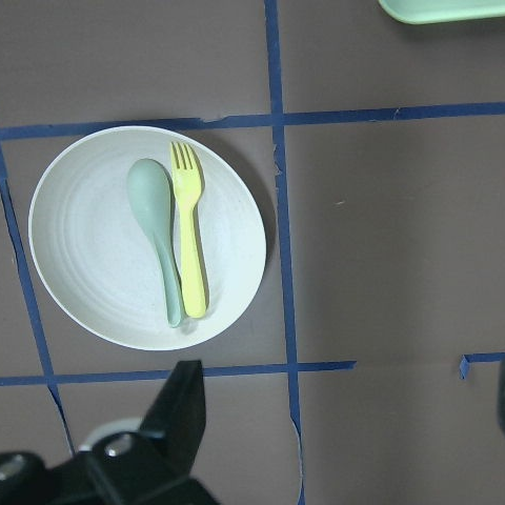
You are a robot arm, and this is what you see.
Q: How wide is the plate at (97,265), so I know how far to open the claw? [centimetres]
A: 20.1 centimeters.
